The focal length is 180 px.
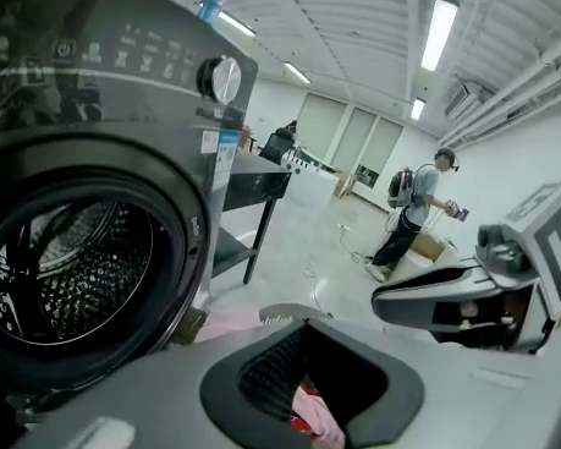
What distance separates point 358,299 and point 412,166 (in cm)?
442.8

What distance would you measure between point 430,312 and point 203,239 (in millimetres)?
404

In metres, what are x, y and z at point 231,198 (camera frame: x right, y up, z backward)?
(-0.175, 0.092, -0.657)

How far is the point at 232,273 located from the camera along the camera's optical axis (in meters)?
1.389

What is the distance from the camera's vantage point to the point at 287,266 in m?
1.664

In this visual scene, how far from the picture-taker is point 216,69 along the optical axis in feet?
0.639

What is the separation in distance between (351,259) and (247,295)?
1.354 meters

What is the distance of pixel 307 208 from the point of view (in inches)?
121.37

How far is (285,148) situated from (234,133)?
3.033m

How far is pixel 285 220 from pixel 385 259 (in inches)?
53.28

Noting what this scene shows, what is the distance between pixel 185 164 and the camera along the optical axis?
248mm

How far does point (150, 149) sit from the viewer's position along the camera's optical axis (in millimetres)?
191

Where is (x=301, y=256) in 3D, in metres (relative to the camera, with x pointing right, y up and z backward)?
(0.209, -0.326, -1.858)

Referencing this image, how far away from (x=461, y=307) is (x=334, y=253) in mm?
2094

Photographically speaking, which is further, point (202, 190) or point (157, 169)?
point (202, 190)

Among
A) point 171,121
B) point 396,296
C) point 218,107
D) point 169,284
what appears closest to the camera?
point 396,296

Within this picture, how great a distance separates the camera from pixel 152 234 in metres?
0.360

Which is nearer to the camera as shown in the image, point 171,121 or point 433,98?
point 171,121

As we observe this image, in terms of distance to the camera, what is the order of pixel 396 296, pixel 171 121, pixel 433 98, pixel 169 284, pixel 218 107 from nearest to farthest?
pixel 396 296 → pixel 171 121 → pixel 218 107 → pixel 169 284 → pixel 433 98

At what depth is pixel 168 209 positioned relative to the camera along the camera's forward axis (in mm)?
274

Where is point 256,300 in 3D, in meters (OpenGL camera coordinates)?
(-0.180, -0.529, -1.241)

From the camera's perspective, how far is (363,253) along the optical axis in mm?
2293

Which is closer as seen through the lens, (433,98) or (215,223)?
(215,223)
